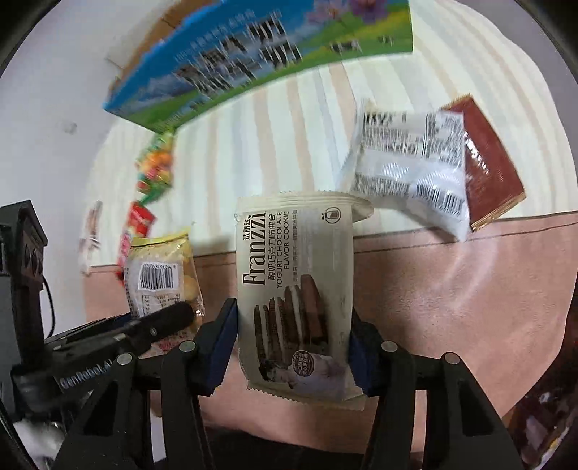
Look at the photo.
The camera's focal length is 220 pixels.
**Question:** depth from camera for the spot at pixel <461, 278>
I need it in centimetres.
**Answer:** Approximately 11.7 cm.

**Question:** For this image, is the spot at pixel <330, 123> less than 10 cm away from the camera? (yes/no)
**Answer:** no

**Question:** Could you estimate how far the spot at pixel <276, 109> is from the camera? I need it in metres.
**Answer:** 0.185 m.

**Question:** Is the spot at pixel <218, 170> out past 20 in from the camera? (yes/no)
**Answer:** no

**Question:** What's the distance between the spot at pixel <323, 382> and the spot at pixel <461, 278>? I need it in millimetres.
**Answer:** Estimated: 114 mm.

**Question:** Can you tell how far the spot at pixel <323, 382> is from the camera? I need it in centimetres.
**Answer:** It's about 9.1 cm away.

